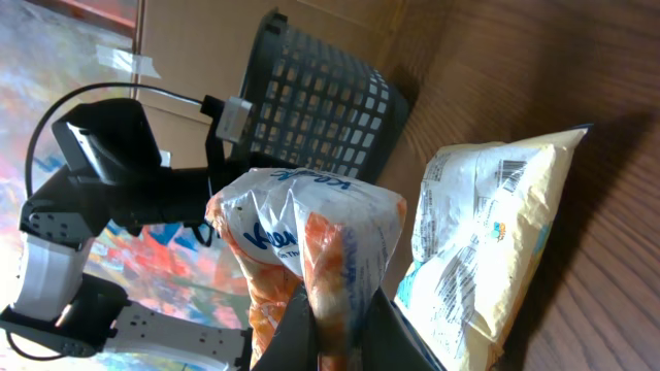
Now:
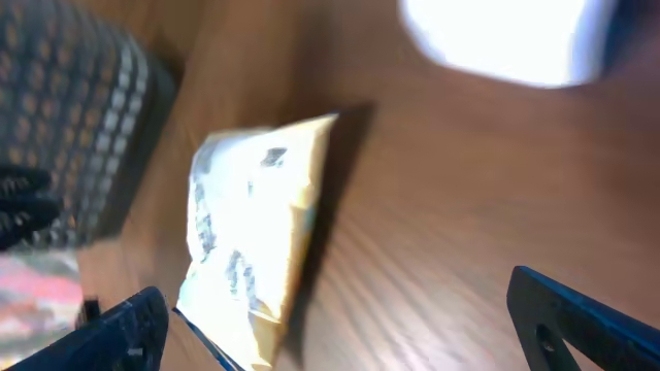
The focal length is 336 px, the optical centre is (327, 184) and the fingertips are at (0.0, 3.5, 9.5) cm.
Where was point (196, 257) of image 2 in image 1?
[417, 258]
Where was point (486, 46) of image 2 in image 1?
out of view
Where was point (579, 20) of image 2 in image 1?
out of view
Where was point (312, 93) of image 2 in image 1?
[559, 108]
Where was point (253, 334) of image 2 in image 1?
[465, 344]
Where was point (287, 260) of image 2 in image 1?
[510, 277]
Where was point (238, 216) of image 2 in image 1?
[463, 226]
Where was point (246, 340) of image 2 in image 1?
[457, 347]
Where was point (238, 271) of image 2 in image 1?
[457, 279]
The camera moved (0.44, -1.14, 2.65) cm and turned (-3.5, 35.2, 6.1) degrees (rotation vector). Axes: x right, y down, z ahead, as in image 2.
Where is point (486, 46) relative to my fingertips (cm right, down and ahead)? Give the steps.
In image 1: out of view, so can't triangulate
Depth by eye: about 17.4 cm
Right of the camera = (x - centre x) * depth / focal length = (486 - 327) * 17.4 / 336 = 8.2 cm
Down from the camera = (y - centre y) * depth / focal length = (46 - 184) * 17.4 / 336 = -7.1 cm
Offset = (right, down, depth) - fingertips = (8.2, -7.1, 17.4) - (0.0, 3.5, 9.5) = (8.2, -10.6, 7.9) cm
Between the fingers? no
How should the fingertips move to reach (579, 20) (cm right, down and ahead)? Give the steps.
In image 1: out of view, so can't triangulate
Depth by eye: about 12.8 cm
Right of the camera = (x - centre x) * depth / focal length = (579 - 327) * 12.8 / 336 = 9.6 cm
Down from the camera = (y - centre y) * depth / focal length = (20 - 184) * 12.8 / 336 = -6.2 cm
Offset = (right, down, depth) - fingertips = (9.6, -6.2, 12.8) - (0.0, 3.5, 9.5) = (9.6, -9.7, 3.3) cm
Between the fingers? no
